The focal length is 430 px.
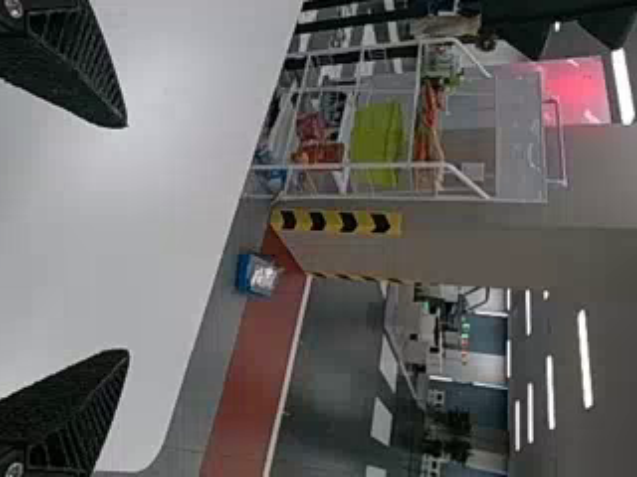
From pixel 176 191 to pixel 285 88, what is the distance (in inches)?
82.49

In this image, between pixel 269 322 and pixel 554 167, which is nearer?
pixel 554 167

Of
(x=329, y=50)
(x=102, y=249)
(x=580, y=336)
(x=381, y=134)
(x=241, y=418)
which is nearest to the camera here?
(x=102, y=249)

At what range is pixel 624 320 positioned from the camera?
4.573m

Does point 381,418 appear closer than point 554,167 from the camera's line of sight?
No

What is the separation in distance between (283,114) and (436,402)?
478.41 inches

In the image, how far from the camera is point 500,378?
11982 mm

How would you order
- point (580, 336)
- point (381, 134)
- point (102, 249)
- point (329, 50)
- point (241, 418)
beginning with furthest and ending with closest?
point (580, 336) → point (241, 418) → point (329, 50) → point (381, 134) → point (102, 249)

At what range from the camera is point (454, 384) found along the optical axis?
12620mm

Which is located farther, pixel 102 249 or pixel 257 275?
pixel 257 275

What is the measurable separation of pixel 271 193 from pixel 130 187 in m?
1.696

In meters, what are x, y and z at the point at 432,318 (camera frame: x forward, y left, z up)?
(9.172, -2.386, -1.692)

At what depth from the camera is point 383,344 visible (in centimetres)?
666.7

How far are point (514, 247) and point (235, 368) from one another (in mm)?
1692

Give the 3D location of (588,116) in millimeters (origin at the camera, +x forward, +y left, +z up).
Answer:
(2556, -1565, 713)

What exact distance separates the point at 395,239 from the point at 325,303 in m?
1.522

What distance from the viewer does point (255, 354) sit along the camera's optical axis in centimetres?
267.1

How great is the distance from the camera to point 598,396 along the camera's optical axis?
5.251 metres

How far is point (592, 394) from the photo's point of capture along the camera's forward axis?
5.471 metres

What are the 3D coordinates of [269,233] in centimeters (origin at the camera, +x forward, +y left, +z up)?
(276.3, 31.6, 3.2)

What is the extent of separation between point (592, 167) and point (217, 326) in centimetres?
209.4

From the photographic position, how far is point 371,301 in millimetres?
5724

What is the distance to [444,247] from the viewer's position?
2556 mm
